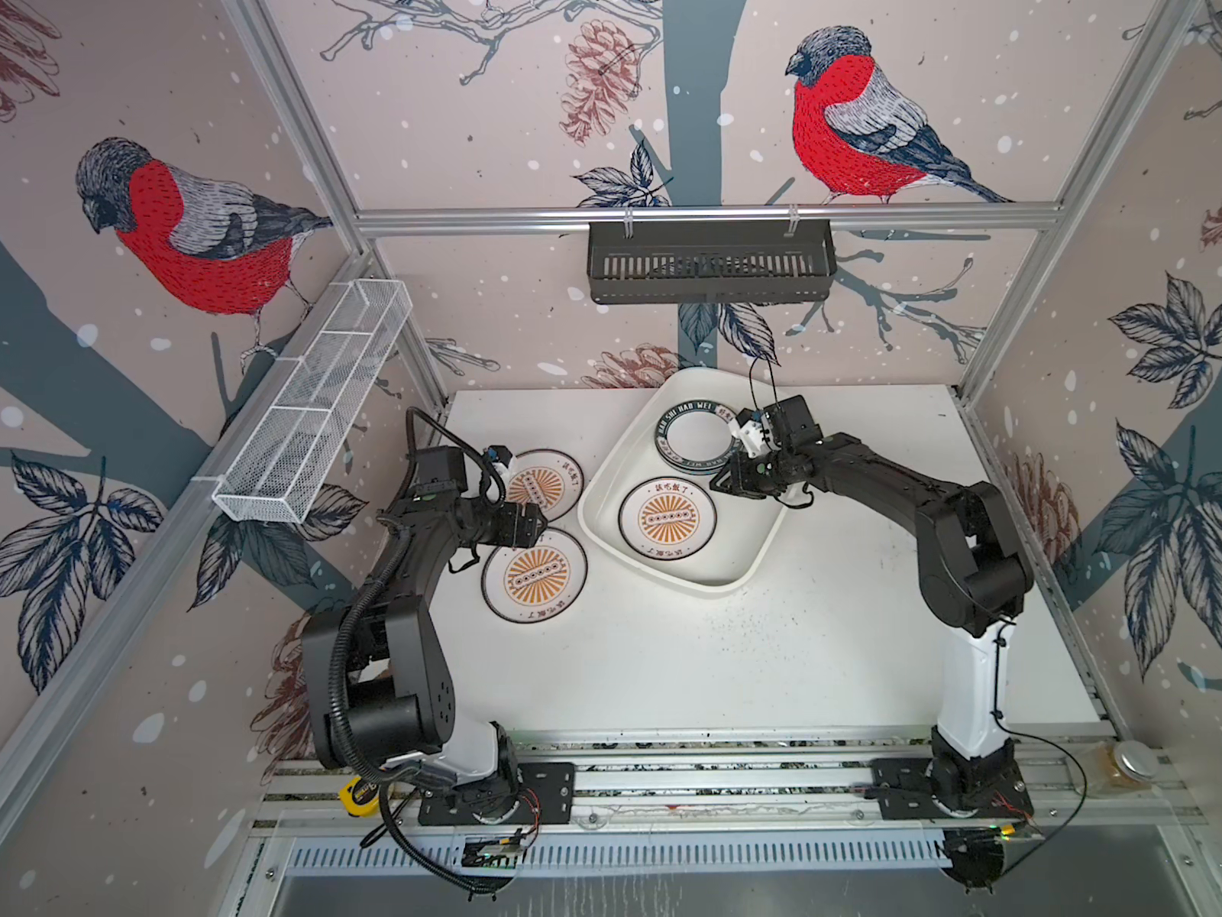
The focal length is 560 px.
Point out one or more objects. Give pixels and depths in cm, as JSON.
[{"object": "black hanging wire basket", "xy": [661, 267], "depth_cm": 106.9}, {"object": "small glass jar", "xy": [1124, 766], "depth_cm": 67.3}]
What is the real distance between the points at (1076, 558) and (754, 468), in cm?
58.0
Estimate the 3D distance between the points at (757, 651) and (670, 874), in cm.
30.9
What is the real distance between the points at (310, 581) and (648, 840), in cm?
62.6
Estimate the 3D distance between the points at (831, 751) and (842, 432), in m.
0.461
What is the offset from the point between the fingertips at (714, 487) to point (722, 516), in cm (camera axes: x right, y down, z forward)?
1.9, 5.8, 5.3
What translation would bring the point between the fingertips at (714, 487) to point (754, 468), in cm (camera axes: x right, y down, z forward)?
5.6, -3.8, -9.3
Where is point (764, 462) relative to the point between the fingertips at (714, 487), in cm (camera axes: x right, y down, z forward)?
7.1, -4.6, -10.4
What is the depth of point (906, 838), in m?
0.716
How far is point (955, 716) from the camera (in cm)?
63.6
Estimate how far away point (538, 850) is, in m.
0.714
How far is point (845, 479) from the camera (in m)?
0.691
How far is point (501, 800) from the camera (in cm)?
69.1
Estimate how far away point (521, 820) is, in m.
0.723
